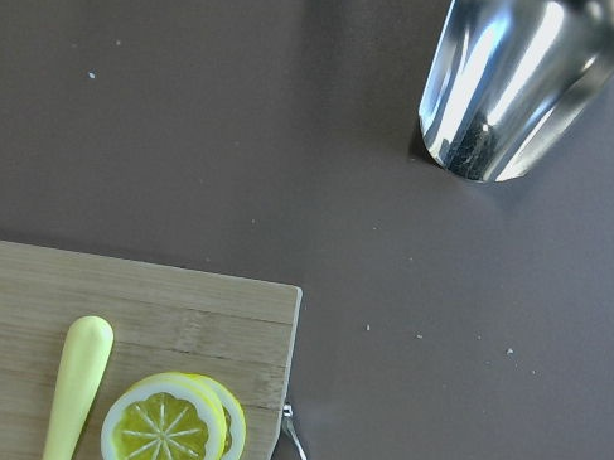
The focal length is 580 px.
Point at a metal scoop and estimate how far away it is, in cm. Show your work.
Position in the image: (532, 68)
Edges: (441, 35), (602, 86)
Apparent size = sqrt((602 - 441)^2 + (86 - 35)^2) = 169 px
Real size: about 9.4 cm
Depth = focal length * real size / apparent size = 580 * 9.4 / 169 = 32.3 cm
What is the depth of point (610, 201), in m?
0.334
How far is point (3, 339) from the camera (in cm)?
29.7
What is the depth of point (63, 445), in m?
0.289
